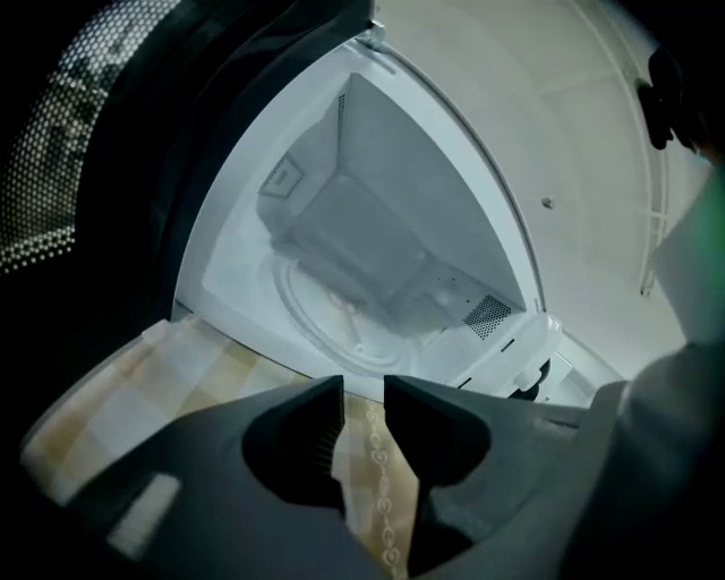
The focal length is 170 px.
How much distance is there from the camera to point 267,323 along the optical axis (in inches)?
4.98

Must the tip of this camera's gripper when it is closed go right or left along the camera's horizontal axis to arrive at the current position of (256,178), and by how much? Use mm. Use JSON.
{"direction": "left", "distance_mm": 73}

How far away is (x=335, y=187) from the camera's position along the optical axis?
11.67 inches

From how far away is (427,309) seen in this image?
29.4cm

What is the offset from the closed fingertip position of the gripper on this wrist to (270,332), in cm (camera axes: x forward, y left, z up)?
(1.5, 8.3, 2.1)

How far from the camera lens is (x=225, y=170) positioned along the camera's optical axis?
2.53 inches

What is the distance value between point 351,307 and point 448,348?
156 mm

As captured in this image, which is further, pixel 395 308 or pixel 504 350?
pixel 395 308

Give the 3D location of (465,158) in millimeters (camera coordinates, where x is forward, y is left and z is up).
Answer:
(85, -65, 86)

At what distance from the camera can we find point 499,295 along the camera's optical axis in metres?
0.20

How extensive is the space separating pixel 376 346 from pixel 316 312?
0.10 metres

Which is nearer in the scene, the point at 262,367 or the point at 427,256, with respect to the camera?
the point at 262,367

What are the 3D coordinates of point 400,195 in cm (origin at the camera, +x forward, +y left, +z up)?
(23.4, -5.4, 14.3)

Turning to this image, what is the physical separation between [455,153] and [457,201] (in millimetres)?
44

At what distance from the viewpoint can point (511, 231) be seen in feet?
0.36

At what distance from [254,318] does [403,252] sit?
1.062 feet

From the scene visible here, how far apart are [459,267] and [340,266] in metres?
0.24

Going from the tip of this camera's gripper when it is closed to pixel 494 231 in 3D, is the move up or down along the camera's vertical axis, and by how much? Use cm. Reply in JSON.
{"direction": "up", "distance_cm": 10.0}

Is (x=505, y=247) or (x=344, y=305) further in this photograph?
(x=344, y=305)

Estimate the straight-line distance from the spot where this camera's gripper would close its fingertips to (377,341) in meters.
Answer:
0.14

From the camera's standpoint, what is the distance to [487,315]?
0.20 m

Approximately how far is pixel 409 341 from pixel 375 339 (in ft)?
0.24

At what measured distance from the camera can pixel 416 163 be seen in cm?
11.8

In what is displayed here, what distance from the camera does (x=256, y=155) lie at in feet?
0.23

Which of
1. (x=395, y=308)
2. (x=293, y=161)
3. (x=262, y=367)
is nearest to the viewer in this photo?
(x=262, y=367)

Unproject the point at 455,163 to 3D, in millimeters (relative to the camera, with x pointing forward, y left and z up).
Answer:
(86, -58, 81)

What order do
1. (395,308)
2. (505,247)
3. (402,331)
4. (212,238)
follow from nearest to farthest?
(212,238)
(505,247)
(402,331)
(395,308)
